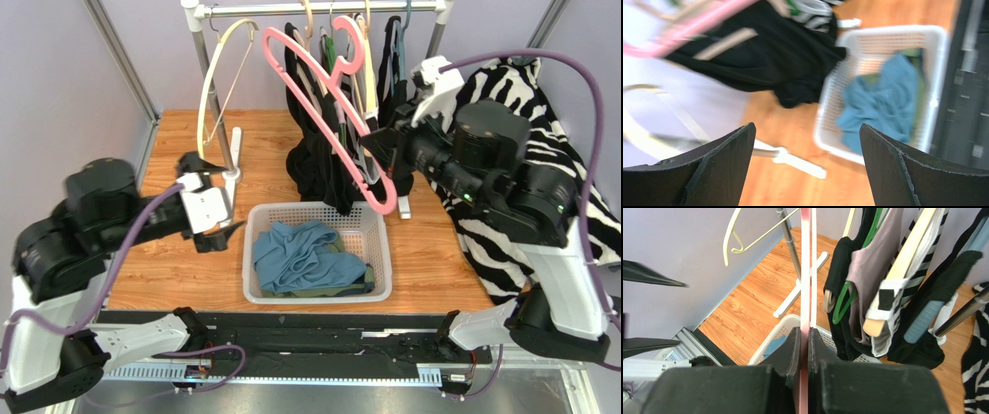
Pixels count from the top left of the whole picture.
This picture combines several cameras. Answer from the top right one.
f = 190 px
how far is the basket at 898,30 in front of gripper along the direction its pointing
approximately 36.3 centimeters

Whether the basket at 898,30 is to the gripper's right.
yes

